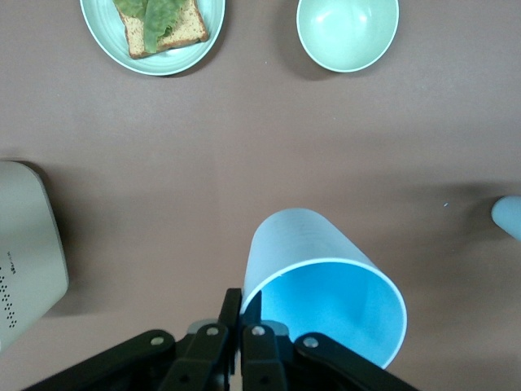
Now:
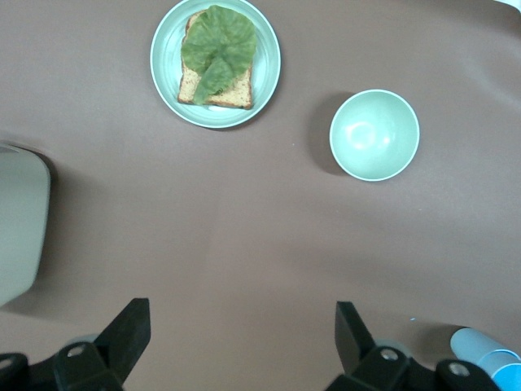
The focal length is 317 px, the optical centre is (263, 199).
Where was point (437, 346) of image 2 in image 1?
[479, 224]
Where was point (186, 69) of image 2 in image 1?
[126, 19]
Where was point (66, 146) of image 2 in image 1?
[43, 144]
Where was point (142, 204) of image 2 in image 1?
[138, 177]
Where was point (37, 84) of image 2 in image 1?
out of view
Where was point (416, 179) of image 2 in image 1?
[409, 55]
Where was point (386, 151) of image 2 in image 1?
[366, 34]
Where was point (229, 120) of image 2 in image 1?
[190, 59]
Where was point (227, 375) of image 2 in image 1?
hidden
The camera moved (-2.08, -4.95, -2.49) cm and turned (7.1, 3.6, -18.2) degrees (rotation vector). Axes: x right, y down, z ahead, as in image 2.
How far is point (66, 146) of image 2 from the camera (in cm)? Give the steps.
Match in image 1: (43, 144)
Lens distortion: small
With the camera's turn undone = (43, 144) rotated by (-7.1, -3.6, 18.2) degrees = (42, 112)
Disparity in y = 112 - 146 = -34 px
Pixels from centre = 112 - 199 = -87 px
Depth = (focal length · move down - pixels from centre · move ahead) / disparity = (317 · (-4.95) - (-87) · (-2.49)) / (-34) = (-1569.15 - 216.63) / (-34) = -1785.78 / (-34) = 52.5 cm
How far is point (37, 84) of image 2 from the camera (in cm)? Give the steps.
Match in image 1: out of view, so can't triangulate
Depth ≈ 50.2 cm
